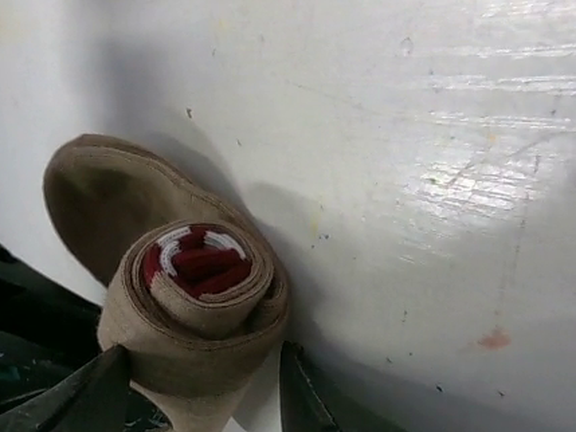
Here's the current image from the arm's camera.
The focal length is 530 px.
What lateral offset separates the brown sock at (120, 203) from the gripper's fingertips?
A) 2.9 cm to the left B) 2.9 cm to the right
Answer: A
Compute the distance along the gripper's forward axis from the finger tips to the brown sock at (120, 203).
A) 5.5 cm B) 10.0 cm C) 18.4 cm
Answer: A
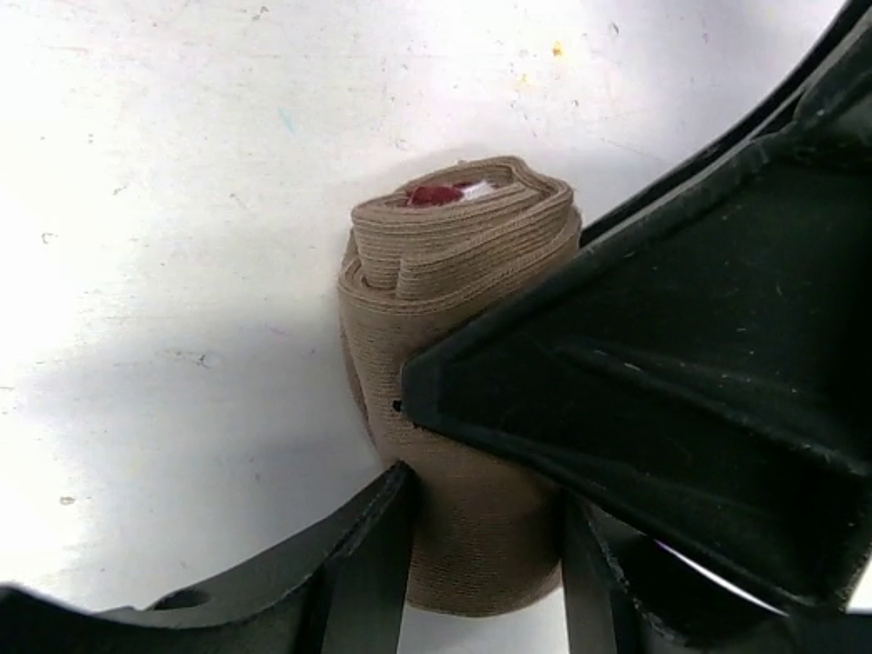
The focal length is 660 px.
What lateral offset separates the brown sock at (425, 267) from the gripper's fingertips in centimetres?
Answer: 0.9 cm to the left.
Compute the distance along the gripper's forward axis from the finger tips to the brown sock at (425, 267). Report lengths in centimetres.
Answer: 0.9 cm.
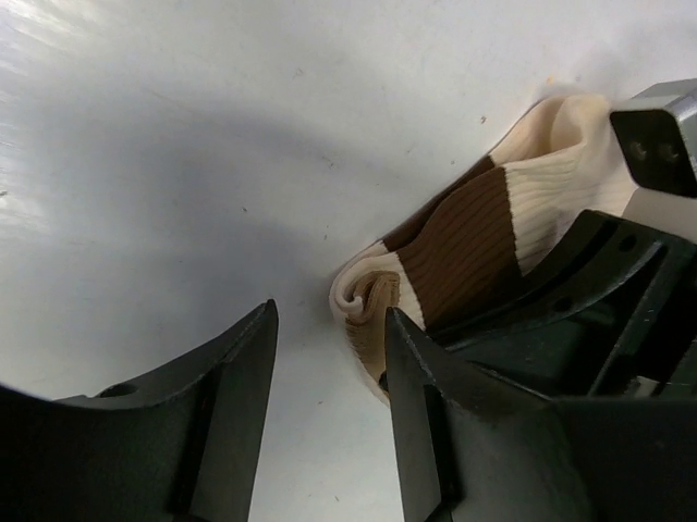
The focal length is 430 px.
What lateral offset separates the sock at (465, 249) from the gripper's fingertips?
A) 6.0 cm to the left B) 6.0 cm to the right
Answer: B
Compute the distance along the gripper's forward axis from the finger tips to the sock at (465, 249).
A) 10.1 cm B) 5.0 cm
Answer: B
